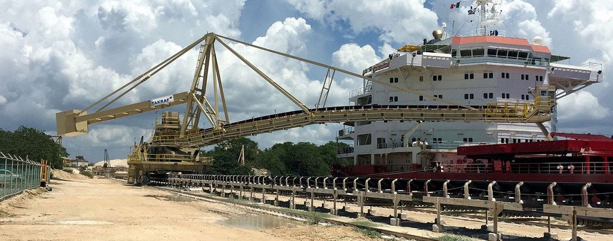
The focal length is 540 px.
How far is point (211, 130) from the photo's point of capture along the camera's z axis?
42.6 meters

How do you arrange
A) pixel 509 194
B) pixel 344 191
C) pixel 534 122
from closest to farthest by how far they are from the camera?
1. pixel 509 194
2. pixel 344 191
3. pixel 534 122

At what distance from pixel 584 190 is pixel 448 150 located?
22376 mm

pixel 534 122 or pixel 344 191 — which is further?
pixel 534 122

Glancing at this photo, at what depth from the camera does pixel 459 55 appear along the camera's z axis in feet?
126

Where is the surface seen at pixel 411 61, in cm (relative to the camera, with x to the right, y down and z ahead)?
(723, -402, 3719)

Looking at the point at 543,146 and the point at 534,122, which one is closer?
the point at 543,146

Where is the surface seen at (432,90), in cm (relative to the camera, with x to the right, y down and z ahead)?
(883, -210, 3812)

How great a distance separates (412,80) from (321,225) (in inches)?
905

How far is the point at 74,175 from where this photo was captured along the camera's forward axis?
3051 inches

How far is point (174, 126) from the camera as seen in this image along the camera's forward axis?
162 feet

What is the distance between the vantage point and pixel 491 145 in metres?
28.2

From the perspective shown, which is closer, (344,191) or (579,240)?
(579,240)

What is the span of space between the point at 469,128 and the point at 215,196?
17.2 meters

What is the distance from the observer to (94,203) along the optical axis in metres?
25.5

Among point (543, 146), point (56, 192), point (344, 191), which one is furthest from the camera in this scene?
point (56, 192)

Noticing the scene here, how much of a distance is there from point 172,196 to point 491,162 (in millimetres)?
19658

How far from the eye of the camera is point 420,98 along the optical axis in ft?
126

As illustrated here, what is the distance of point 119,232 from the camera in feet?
48.1

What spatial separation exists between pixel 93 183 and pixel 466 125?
126 ft

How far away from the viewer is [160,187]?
4584 centimetres

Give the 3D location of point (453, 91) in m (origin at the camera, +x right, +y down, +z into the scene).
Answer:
(10.20, -2.03, 37.50)

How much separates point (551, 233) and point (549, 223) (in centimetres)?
272
